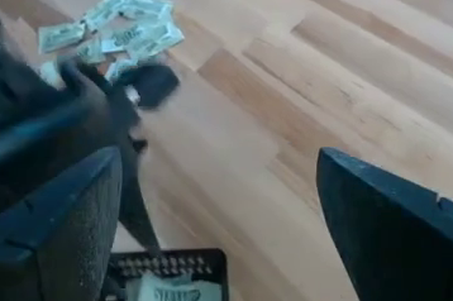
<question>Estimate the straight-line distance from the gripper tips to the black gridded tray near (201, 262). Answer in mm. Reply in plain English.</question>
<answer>211 millimeters away.</answer>
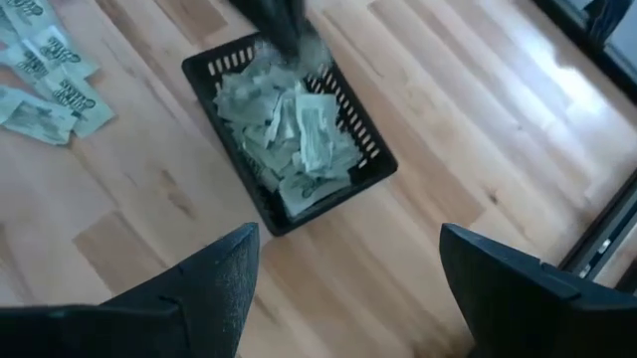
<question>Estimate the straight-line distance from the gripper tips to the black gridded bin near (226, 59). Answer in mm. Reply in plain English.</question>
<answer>221 millimeters away.</answer>
